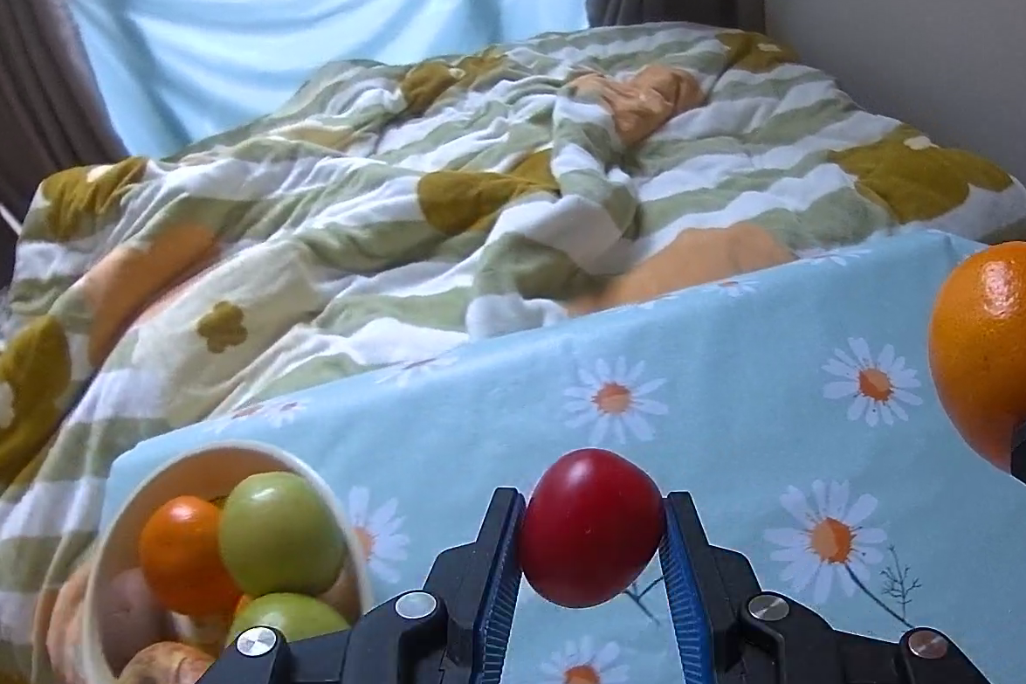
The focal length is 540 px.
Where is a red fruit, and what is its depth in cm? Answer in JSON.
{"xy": [595, 518], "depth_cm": 10.4}
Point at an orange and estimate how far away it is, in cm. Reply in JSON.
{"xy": [177, 549], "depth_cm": 18.5}
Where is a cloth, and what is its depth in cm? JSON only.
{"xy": [420, 210], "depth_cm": 64.5}
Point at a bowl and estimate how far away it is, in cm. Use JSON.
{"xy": [211, 470], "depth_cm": 24.0}
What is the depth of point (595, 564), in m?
0.104
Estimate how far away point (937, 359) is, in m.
0.121
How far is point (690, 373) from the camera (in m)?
0.288
